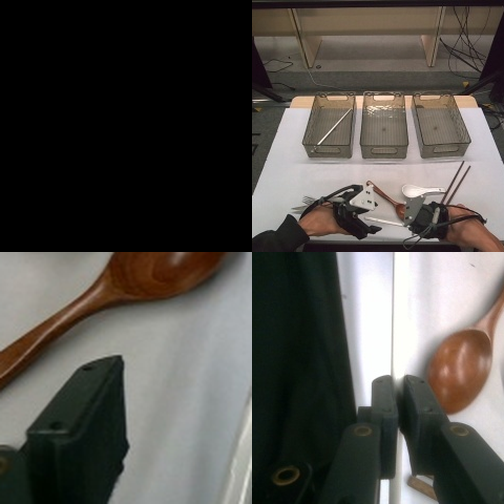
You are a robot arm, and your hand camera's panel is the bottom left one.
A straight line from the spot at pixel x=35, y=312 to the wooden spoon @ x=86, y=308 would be 2.9 cm long.
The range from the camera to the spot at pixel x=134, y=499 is 16.5 cm.
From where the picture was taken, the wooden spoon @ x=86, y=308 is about 18.0 cm away.
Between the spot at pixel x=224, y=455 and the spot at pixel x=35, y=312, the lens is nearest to the spot at pixel x=224, y=455.
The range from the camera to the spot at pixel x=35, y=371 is 18.8 cm.
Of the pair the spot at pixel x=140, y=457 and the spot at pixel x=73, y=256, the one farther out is the spot at pixel x=73, y=256.
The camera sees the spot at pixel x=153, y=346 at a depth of 18.2 cm.
